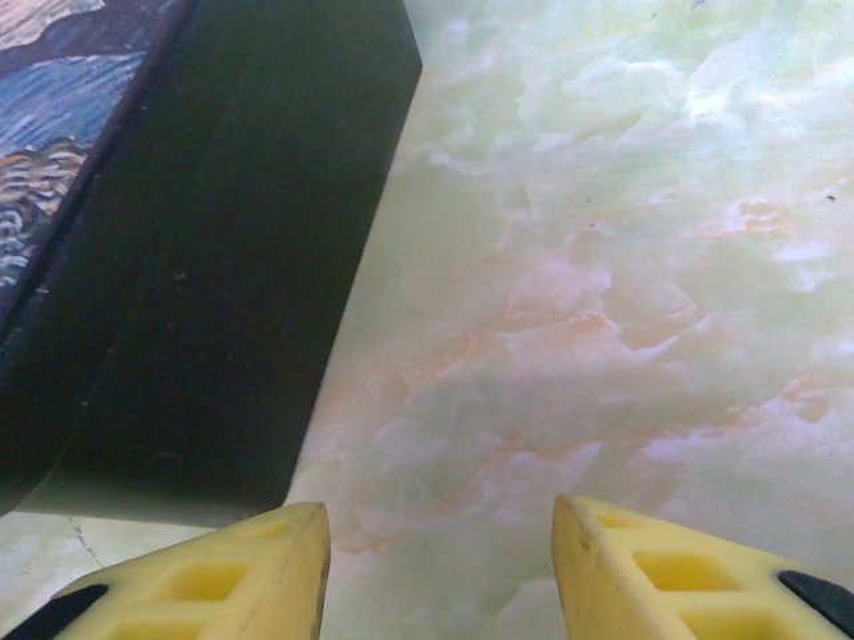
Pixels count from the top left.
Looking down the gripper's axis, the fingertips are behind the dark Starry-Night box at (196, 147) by 2.9 centimetres.
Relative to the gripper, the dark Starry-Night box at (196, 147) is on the left.
